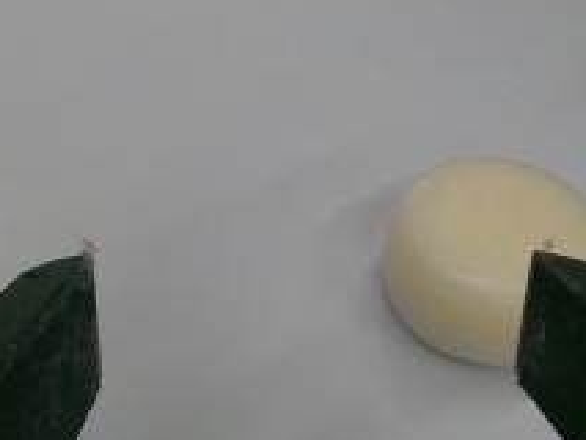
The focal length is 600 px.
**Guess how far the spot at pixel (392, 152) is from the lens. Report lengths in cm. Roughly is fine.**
The depth is 25 cm.

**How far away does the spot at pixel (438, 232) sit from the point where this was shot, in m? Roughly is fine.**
The spot at pixel (438, 232) sits about 0.18 m away.

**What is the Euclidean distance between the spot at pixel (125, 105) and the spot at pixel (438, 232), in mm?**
About 153 mm.

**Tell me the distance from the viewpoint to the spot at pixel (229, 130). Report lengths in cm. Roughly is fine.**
That's 26 cm.

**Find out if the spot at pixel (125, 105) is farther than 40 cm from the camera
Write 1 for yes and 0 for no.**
0

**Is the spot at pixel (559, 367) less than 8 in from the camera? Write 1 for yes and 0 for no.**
1

